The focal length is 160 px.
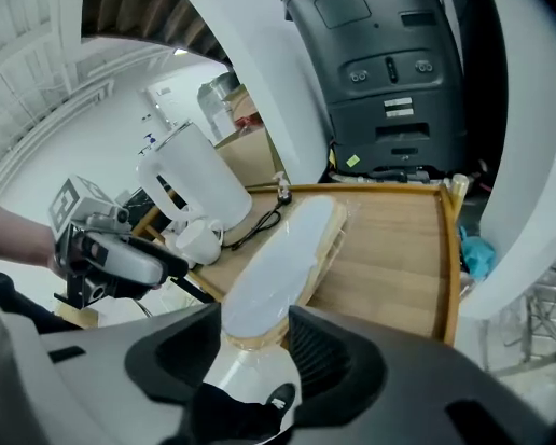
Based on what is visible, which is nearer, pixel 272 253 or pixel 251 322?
pixel 251 322

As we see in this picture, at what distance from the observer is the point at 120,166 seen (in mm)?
1904

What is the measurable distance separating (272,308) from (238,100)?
1.418m

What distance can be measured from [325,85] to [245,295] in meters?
0.768

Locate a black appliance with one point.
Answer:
(392, 51)

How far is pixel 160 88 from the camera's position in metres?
2.126

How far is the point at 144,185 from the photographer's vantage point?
0.246m

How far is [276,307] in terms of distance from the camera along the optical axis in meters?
0.169

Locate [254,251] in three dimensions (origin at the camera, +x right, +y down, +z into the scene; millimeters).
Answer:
(-44, 56, 309)

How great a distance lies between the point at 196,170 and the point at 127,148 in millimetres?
3095

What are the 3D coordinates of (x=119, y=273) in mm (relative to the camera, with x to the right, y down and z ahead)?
(-154, 49, 111)

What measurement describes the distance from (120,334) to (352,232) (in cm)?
27.4

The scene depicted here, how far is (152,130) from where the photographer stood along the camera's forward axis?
2.223m

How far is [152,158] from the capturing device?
24.7cm

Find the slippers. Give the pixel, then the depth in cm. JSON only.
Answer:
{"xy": [280, 266], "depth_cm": 21.5}

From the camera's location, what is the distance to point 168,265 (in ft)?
0.579

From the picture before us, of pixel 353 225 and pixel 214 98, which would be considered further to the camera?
pixel 214 98

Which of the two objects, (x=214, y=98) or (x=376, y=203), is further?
(x=214, y=98)

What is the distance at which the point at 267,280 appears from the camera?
0.204 meters
